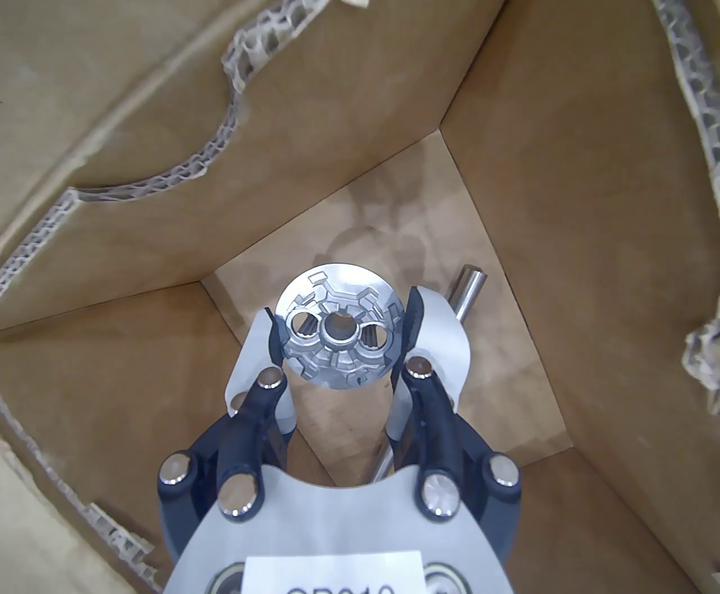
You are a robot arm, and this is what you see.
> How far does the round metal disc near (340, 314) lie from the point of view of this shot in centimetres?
12.3cm
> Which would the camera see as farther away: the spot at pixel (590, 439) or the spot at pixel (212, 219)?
The spot at pixel (590, 439)
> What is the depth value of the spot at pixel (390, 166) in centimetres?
19.5cm
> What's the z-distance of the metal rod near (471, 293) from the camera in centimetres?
20.1cm
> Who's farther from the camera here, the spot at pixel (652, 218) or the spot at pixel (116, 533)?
The spot at pixel (116, 533)
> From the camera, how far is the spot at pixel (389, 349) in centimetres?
11.9cm
